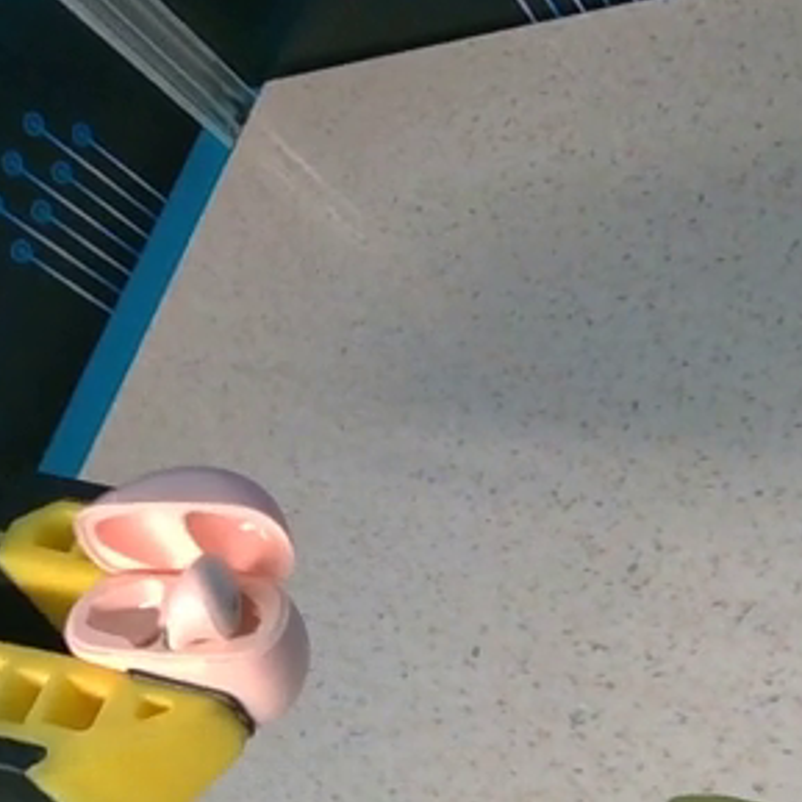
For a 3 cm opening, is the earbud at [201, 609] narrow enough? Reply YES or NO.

YES

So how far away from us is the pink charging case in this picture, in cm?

Roughly 21.8 cm from the viewpoint.

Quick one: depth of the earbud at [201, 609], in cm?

Close to 19.8 cm.

